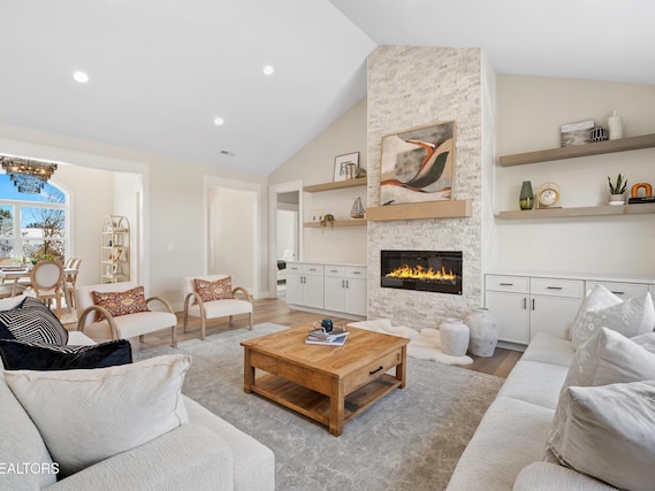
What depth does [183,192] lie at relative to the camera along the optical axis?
19.1ft

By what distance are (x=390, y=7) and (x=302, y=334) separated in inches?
138

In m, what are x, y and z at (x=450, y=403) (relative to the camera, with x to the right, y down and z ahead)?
(0.94, 1.20, 2.57)

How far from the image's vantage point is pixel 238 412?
240 centimetres

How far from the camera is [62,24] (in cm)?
322

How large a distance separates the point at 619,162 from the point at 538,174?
0.77 m

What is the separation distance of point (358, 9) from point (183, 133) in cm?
309

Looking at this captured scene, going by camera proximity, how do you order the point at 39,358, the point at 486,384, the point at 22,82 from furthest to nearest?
the point at 22,82, the point at 486,384, the point at 39,358

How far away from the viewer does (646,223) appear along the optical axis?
11.9 ft

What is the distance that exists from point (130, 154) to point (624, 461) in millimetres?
6037

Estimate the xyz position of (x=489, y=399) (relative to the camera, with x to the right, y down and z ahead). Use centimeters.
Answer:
(126, 120, 262)

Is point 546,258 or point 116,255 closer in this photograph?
point 546,258

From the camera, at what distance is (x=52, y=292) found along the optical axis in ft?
16.8

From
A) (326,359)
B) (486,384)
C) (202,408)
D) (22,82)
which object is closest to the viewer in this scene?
(202,408)

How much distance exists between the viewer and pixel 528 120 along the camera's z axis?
4.26m

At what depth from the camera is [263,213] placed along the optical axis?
707cm

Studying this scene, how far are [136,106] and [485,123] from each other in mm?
4477

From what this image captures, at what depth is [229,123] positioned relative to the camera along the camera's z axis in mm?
5316

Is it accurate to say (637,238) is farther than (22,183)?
No

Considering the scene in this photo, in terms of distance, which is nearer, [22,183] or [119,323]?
[119,323]

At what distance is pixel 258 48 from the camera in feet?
13.8

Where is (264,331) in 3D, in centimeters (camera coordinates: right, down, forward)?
(-86, 117, 451)

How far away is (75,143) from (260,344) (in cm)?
415
